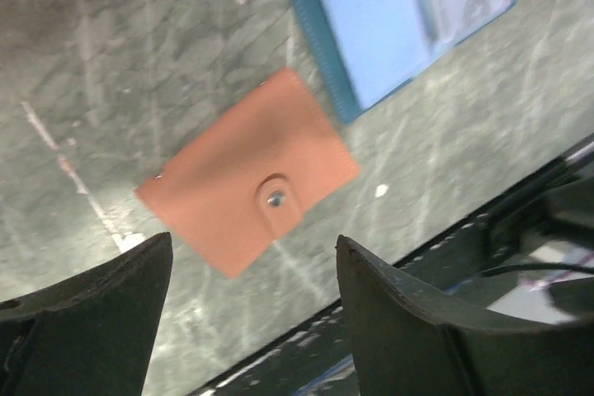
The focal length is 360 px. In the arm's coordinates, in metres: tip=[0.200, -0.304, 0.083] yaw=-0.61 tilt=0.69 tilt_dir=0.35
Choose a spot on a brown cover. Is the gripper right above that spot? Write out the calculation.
Brown cover: pixel (270, 150)
Spot straight below the gripper: (208, 194)
Gap right in the picture: about 0.039 m
Gap up in the picture: about 0.023 m
Picture right, in the arm's axes = (cos(yaw), sin(yaw)) = (cos(-0.61), sin(-0.61)) = (0.820, -0.573)
Picture up, in the arm's axes = (-sin(yaw), cos(yaw)) = (0.573, 0.820)
Move = gap right * picture right + gap up * picture up = 0.039 * (0.820, -0.573) + 0.023 * (0.573, 0.820) = (0.045, -0.003) m
New position = tip + move = (0.200, -0.304) + (0.045, -0.003) = (0.245, -0.307) m
Distance to move = sqrt(0.045^2 + (-0.003)^2) = 0.045 m
Lined up (within 0.02 m)? 0.045 >= 0.02, so no
